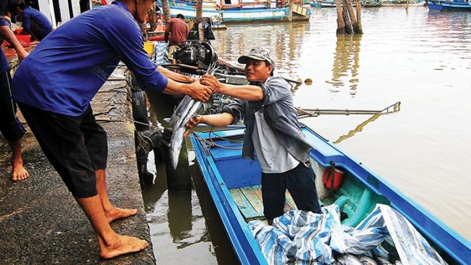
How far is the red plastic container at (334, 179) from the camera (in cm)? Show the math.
Edges: (335, 168), (335, 190)
Actual span ≈ 28.3 cm
Apparent span = 190 − 168 = 22 px
Focal length ≈ 370 px
Distance = focal length × actual span / apparent span = 370 × 28.3 / 22 = 476.0 cm
